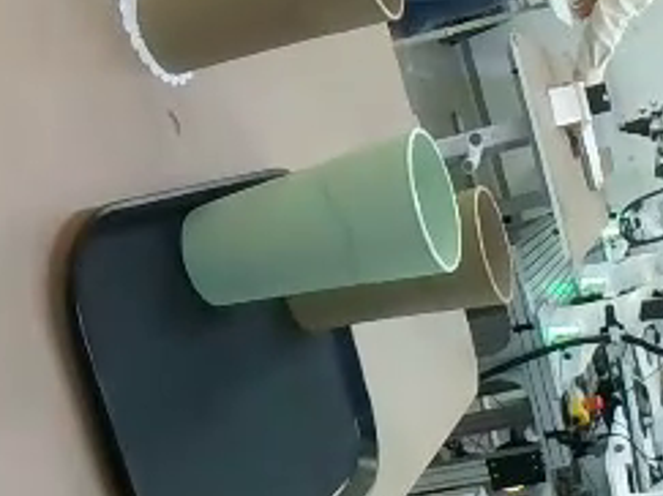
1. how wide would u say the mint cup at (372, 216) is
A: 30.2 cm B: 7.4 cm C: 3.6 cm D: 14.9 cm
B
2. What is the distance between the camera and the black tray?
A: 24.7 cm B: 62.2 cm C: 39.2 cm
B
3. Checking: how far is the mint cup at (372, 216) from my camera right now?
A: 54.9 cm B: 33.4 cm
A
4. Report the longest visible dimension of the mint cup at (372, 216).
A: 76.2 cm B: 36.2 cm C: 17.2 cm D: 8.1 cm
C
